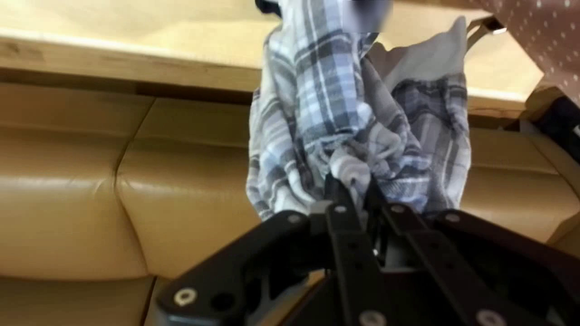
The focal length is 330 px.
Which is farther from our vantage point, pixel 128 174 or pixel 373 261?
pixel 128 174

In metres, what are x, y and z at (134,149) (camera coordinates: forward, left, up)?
(0.794, 0.376, 0.035)

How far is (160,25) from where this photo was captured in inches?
19.94

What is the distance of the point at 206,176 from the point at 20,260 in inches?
26.27

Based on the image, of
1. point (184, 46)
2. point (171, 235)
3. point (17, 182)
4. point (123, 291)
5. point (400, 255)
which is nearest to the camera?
point (400, 255)

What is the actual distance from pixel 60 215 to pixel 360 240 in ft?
3.126

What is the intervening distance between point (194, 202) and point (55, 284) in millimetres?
644

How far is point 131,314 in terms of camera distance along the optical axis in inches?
40.63

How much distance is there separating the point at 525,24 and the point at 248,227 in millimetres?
730

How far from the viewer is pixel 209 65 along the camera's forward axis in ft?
1.826

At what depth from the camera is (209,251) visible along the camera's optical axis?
964 millimetres

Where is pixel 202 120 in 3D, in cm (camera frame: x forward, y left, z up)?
(89.8, 24.1, 11.9)

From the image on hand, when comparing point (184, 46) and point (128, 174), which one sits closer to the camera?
point (184, 46)

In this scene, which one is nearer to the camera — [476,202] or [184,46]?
[184,46]

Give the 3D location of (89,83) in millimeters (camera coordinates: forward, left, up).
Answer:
(945, 574, 229)

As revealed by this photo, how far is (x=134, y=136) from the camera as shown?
0.830 metres

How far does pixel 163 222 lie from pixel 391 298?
2.855 ft

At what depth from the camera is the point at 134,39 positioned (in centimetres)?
51.9

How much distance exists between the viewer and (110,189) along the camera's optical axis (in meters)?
0.778

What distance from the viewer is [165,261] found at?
100.2 centimetres

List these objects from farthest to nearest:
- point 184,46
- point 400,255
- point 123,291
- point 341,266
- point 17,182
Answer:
point 123,291 → point 17,182 → point 184,46 → point 400,255 → point 341,266

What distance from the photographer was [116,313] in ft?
3.373

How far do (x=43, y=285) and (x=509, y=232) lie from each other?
4.335ft
